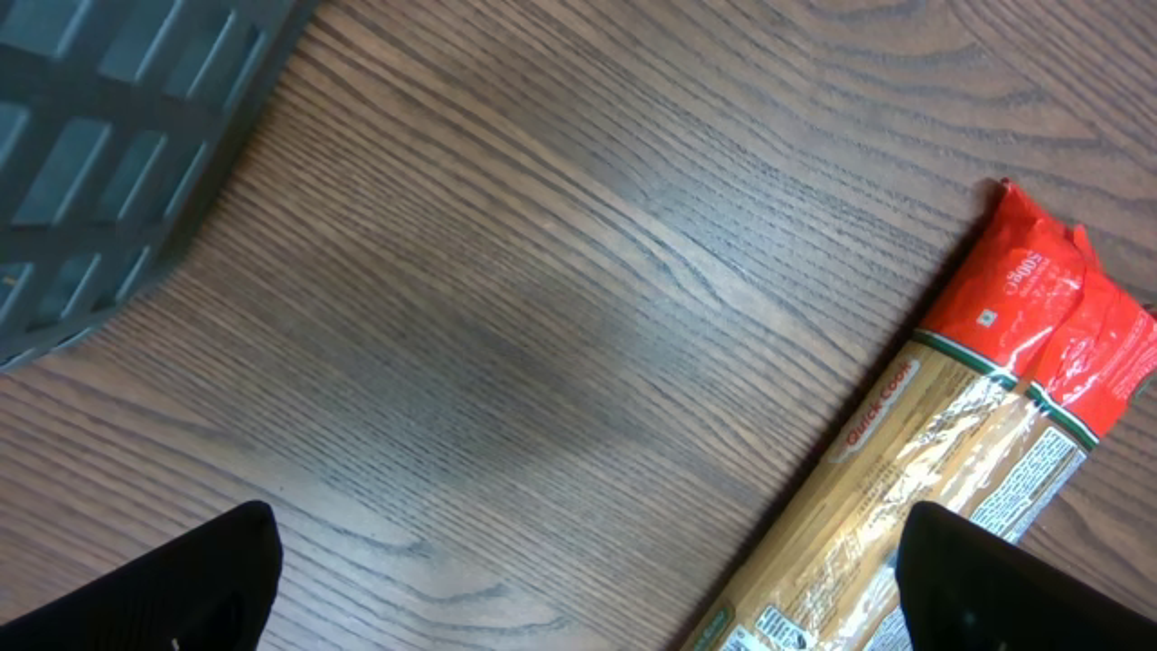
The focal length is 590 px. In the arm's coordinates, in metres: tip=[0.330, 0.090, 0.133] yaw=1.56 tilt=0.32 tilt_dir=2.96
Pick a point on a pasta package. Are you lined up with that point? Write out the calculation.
Pasta package: pixel (1002, 391)
Where the gripper would land: (559, 363)
Error right in the image ~ 0.165 m
Error up in the image ~ -0.005 m
Image right, in the arm's axes = (cos(yaw), sin(yaw)) = (cos(1.56), sin(1.56)) = (0.011, 1.000)
Image up, in the arm's axes = (-sin(yaw), cos(yaw)) = (-1.000, 0.011)
Move = error right * image right + error up * image up = 0.165 * (0.011, 1.000) + (-0.005) * (-1.000, 0.011) = (0.007, 0.165) m
New position = tip + move = (0.330, 0.090) + (0.007, 0.165) = (0.337, 0.255) m
Distance to move = sqrt(0.007**2 + 0.165**2) = 0.165 m
Lined up (within 0.02 m)? 0.165 >= 0.02, so no
